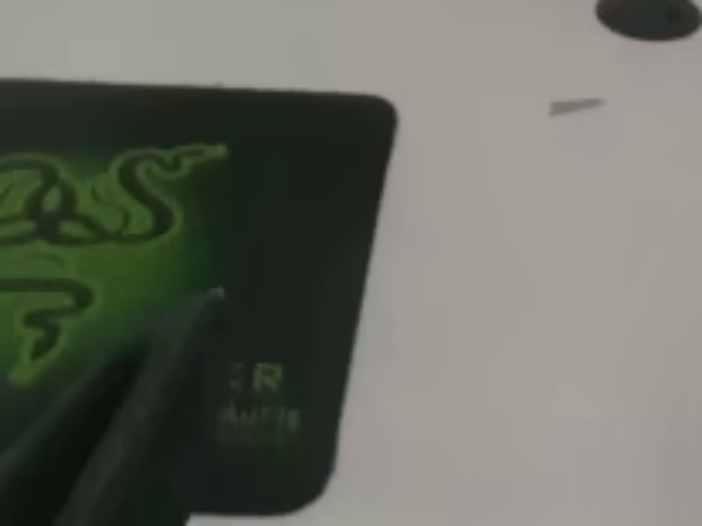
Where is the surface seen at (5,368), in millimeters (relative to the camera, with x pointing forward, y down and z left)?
(430, 40, 124)

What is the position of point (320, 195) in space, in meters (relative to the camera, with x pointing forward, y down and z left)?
(0.498, -0.029, 0.011)

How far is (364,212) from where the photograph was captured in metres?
0.486

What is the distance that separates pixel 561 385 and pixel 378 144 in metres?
0.171

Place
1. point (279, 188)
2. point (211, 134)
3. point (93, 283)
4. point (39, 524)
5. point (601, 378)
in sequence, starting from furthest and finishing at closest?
point (211, 134) → point (279, 188) → point (93, 283) → point (601, 378) → point (39, 524)

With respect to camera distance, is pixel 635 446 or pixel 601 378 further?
pixel 601 378

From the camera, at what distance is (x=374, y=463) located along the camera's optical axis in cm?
38.1

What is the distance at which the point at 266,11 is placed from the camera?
0.621 meters

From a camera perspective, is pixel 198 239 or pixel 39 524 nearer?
pixel 39 524

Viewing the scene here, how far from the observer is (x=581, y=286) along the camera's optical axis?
1.448 feet

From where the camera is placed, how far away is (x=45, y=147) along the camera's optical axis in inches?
21.08

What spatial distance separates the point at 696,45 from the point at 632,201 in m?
0.145

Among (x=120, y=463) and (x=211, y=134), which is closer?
(x=120, y=463)

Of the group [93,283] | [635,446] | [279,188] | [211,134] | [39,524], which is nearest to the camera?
[39,524]

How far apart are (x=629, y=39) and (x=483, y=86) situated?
0.302 feet

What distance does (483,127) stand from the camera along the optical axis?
532mm

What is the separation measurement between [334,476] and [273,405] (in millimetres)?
41

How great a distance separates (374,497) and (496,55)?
28.8 cm

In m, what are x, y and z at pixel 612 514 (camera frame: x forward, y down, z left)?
(0.355, 0.084, -0.087)

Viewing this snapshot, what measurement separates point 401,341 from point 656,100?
0.683ft

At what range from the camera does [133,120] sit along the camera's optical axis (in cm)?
54.9

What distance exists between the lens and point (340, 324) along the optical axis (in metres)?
0.435

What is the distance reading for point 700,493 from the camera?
358 millimetres
